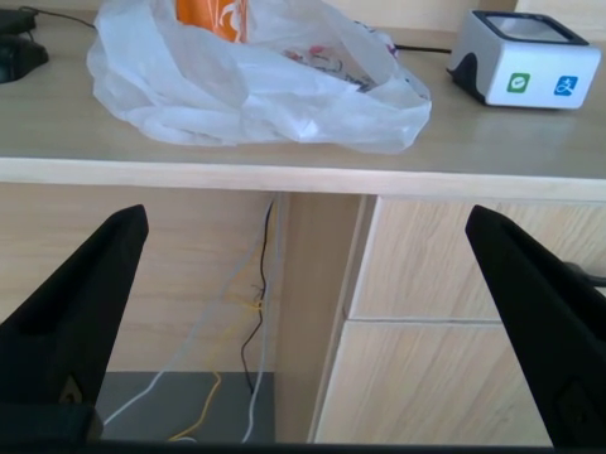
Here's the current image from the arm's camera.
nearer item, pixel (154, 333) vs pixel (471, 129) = pixel (471, 129)
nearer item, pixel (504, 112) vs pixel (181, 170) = pixel (181, 170)
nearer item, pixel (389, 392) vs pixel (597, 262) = pixel (597, 262)
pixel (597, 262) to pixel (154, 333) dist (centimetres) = 91.3
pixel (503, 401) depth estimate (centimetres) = 44.2
